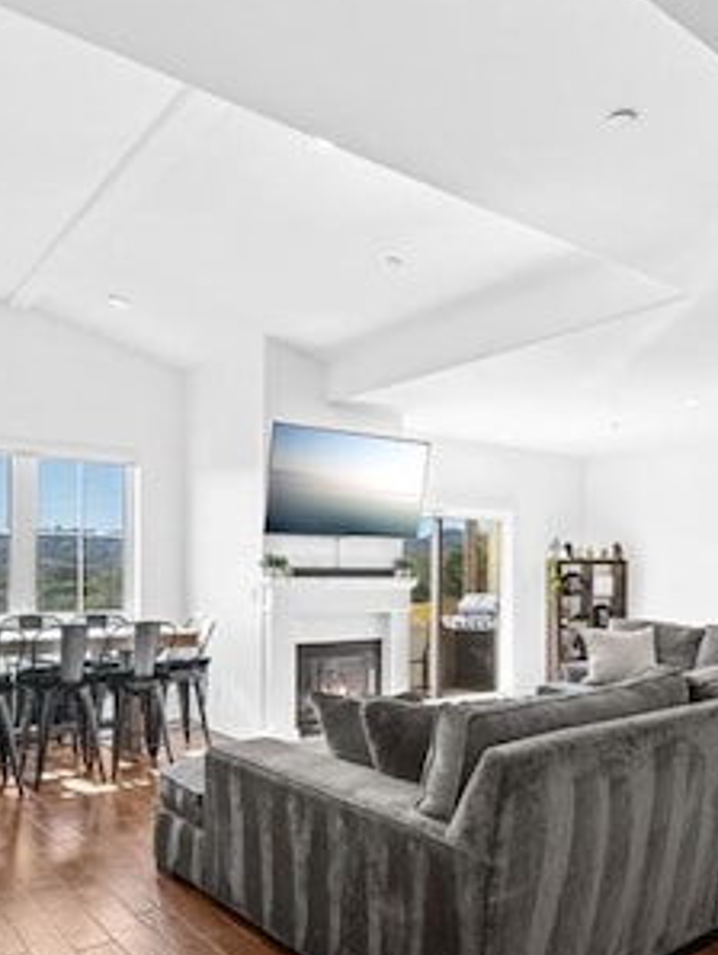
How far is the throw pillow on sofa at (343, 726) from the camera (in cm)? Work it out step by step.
Endpoints: (314, 694), (374, 769)
Actual size ≈ 32.2 cm
Size in the image = √((374 − 314)² + (769 − 694)²) = 96 px
Focal length ≈ 870 px
Depth = focal length × actual size ÷ size in the image = 870 × 32.2 ÷ 96 = 291.8 cm
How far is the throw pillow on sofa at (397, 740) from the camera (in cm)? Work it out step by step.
Endpoints: (401, 698), (401, 780)
Actual size ≈ 25.0 cm
Size in the image = 780 − 698 = 82 px
Depth = focal length × actual size ÷ size in the image = 870 × 25.0 ÷ 82 = 265.2 cm
